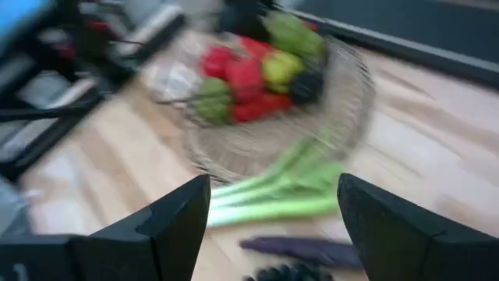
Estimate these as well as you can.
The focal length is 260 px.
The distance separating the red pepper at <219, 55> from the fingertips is 44.5 cm.
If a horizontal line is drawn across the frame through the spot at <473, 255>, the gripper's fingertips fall above it.
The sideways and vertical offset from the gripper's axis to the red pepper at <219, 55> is 7.2 cm left and 3.9 cm up.
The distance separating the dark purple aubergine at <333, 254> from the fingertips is 25.0 cm.
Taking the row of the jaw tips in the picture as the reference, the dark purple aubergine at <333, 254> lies below it.
